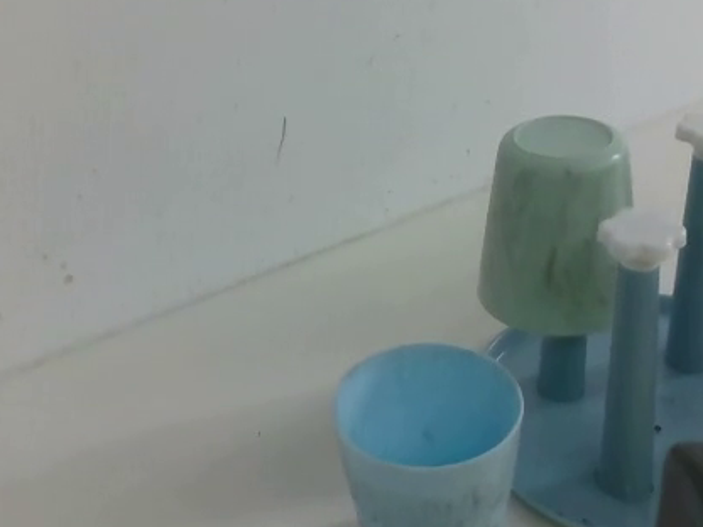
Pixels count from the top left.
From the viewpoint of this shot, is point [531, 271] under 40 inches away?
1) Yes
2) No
1) Yes
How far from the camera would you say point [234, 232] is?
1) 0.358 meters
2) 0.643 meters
2) 0.643 meters
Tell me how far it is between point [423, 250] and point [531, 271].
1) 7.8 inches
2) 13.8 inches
1) 7.8 inches
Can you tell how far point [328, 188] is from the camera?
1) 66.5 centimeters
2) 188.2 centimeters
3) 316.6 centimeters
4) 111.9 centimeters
1) 66.5 centimeters
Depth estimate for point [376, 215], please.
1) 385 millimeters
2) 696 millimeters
2) 696 millimeters
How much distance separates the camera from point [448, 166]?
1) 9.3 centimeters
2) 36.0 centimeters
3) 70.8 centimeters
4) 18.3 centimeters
3) 70.8 centimeters
